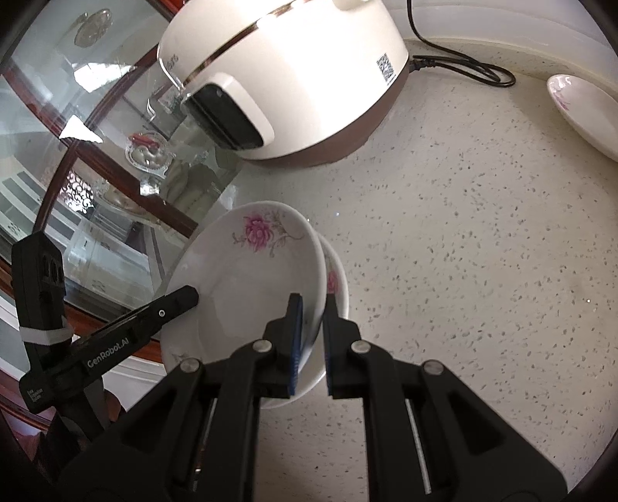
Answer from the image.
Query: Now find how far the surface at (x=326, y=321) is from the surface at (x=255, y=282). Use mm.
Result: 84 millimetres
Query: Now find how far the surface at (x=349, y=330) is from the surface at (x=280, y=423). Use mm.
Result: 110 millimetres
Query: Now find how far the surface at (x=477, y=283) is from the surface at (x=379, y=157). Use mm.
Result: 136 millimetres
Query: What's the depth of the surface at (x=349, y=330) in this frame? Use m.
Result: 0.092 metres
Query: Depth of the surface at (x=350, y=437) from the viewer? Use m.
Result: 0.111 metres
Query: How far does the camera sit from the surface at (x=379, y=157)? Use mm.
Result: 197 millimetres
